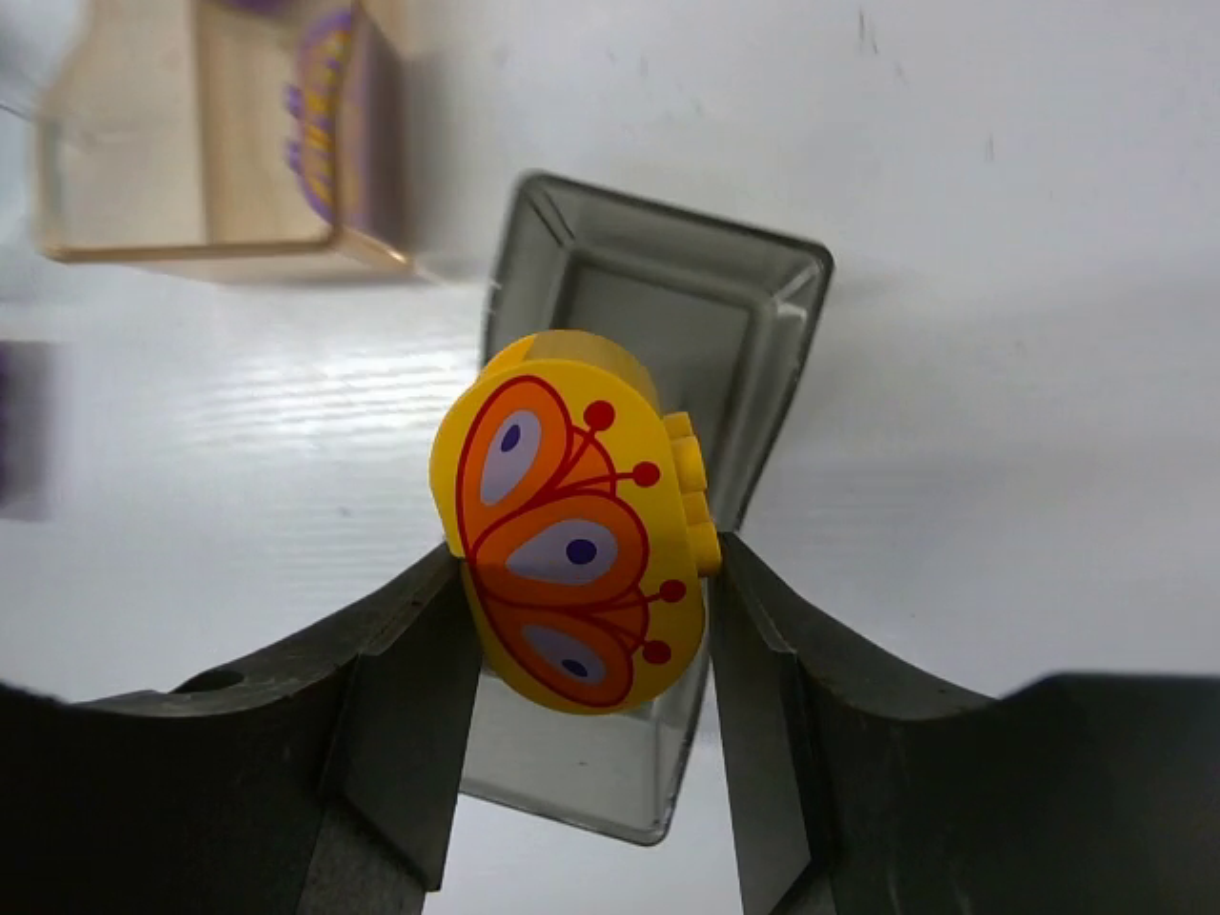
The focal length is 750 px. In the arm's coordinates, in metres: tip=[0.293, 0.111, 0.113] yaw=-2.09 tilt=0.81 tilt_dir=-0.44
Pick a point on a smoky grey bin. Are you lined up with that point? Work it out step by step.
Smoky grey bin: pixel (765, 305)
Going straight down, the gripper lands at: (597, 548)
Error right in the picture ~ 0.041 m
Error up in the picture ~ 0.061 m
Picture right, in the arm's axes = (cos(yaw), sin(yaw)) = (cos(-2.09), sin(-2.09)) = (-0.496, -0.868)
Picture up, in the arm's axes = (-sin(yaw), cos(yaw)) = (0.868, -0.496)
Move = error right * picture right + error up * picture up = 0.041 * (-0.496, -0.868) + 0.061 * (0.868, -0.496) = (0.033, -0.066) m
Goal = tip + move = (0.293, 0.111) + (0.033, -0.066) = (0.326, 0.045) m
Distance to move = sqrt(0.033**2 + (-0.066)**2) = 0.074 m
Lined up (within 0.02 m)? 0.074 >= 0.02, so no
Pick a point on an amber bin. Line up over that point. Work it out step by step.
Amber bin: pixel (117, 210)
Going straight down, the gripper lands at: (597, 548)
Error right in the picture ~ -0.145 m
Error up in the picture ~ 0.084 m
Picture right, in the arm's axes = (cos(yaw), sin(yaw)) = (cos(-2.09), sin(-2.09)) = (-0.496, -0.868)
Picture up, in the arm's axes = (-sin(yaw), cos(yaw)) = (0.868, -0.496)
Move = error right * picture right + error up * picture up = -0.145 * (-0.496, -0.868) + 0.084 * (0.868, -0.496) = (0.145, 0.084) m
Goal = tip + move = (0.293, 0.111) + (0.145, 0.084) = (0.438, 0.195) m
Distance to move = sqrt(0.145**2 + 0.084**2) = 0.168 m
Lined up before moving (within 0.02 m)? 0.168 >= 0.02, so no
